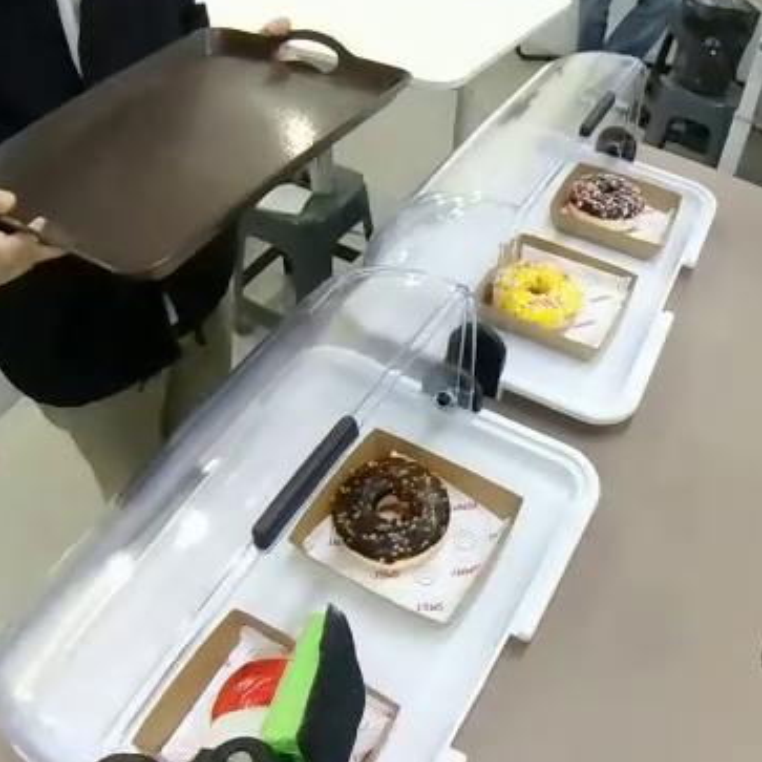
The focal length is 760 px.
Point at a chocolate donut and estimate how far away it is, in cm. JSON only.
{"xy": [387, 534], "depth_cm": 57.1}
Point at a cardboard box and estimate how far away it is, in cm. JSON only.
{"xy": [565, 343], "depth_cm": 73.8}
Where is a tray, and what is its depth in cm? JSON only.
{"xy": [141, 166], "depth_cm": 60.3}
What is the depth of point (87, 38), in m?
0.605
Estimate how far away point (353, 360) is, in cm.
48.9
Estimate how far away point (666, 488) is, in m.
0.666
